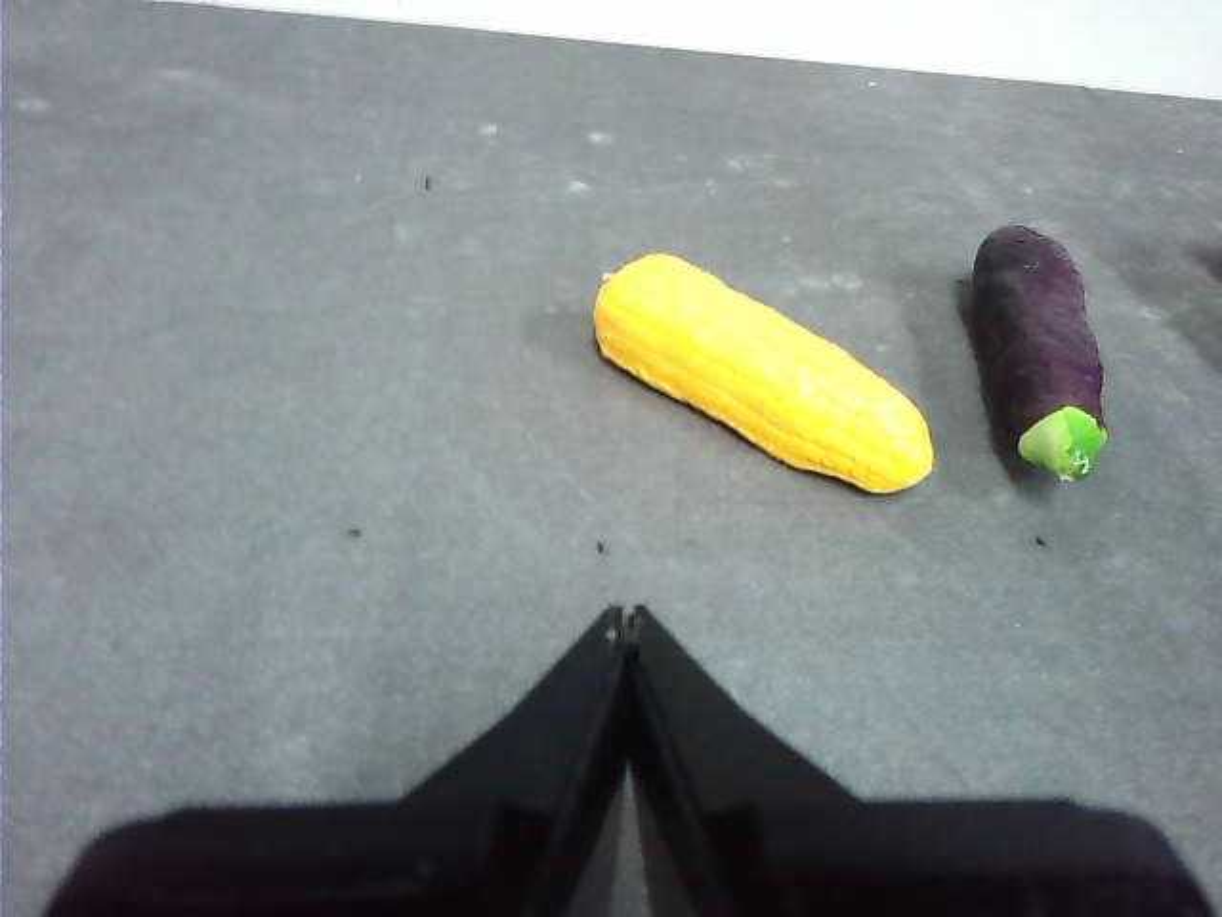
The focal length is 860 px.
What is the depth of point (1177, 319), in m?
0.421
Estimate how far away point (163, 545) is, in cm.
24.2
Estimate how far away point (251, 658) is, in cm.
21.8
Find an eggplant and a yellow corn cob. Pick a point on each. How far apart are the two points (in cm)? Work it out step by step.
Eggplant: at (1033, 339), depth ~ 33.1 cm
Yellow corn cob: at (684, 333), depth ~ 30.0 cm
Gap across the image ~ 13.5 cm
Depth gap = 33.1 - 30.0 = 3.1 cm
Total distance = sqrt(gap across the image**2 + depth gap**2) = sqrt(13.5**2 + 3.1**2) = 13.9 cm
